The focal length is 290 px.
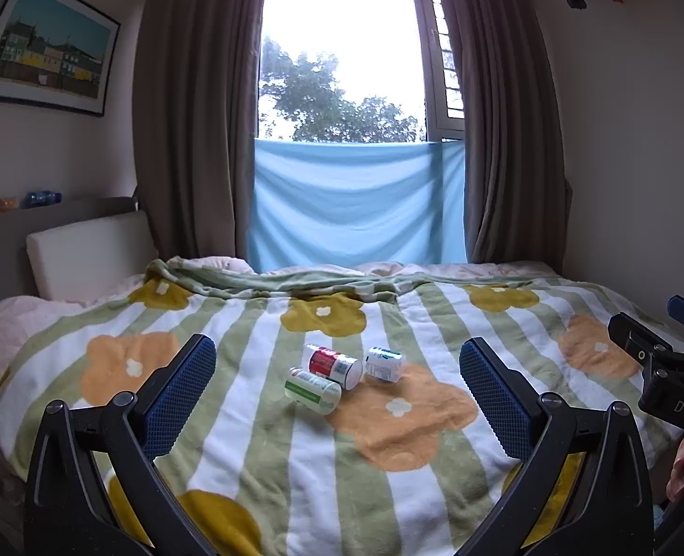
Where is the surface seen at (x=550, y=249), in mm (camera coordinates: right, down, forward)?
(1078, -123, 1218)

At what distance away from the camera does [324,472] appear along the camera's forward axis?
0.347 meters

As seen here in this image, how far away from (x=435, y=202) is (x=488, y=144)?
15.55 inches

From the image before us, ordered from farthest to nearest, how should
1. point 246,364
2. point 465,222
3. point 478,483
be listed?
point 465,222 → point 246,364 → point 478,483

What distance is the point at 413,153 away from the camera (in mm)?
1280

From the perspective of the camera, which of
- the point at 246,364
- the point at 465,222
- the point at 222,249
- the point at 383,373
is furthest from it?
the point at 465,222

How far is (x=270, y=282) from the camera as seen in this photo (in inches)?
38.05

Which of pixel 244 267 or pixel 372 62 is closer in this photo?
pixel 244 267

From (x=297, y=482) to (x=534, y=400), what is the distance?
37.5 cm

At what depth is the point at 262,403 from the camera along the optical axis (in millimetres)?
491

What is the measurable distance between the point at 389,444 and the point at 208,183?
43.52 inches

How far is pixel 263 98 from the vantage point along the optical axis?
1.191 m

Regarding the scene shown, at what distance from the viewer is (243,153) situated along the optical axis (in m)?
1.095

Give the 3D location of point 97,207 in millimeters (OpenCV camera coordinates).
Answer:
(-947, -248, 804)

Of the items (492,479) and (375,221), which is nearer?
(492,479)

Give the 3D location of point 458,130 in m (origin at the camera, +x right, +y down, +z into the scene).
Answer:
(0.593, -0.734, 1.247)

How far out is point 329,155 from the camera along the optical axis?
1.265 metres

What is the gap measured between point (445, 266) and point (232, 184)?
972 mm

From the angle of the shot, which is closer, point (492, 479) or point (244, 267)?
point (492, 479)

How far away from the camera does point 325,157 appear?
1.267 meters

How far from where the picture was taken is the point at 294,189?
1300 mm

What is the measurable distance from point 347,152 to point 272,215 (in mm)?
462

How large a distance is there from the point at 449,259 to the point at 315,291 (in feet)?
2.709
